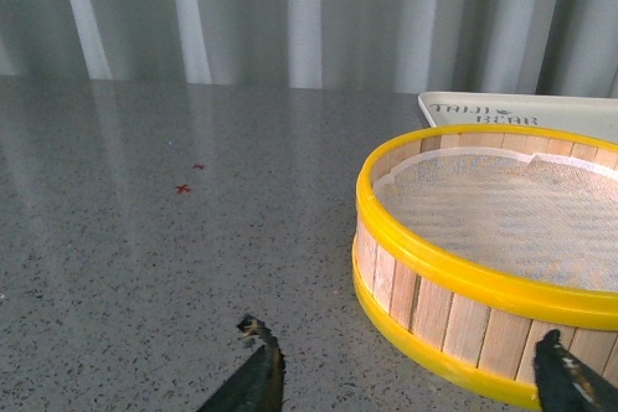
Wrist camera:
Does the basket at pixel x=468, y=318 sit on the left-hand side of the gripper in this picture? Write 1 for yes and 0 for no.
0
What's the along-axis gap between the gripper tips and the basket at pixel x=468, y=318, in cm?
10.1
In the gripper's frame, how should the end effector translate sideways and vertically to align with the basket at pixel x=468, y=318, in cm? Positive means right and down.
[4.0, 6.8]
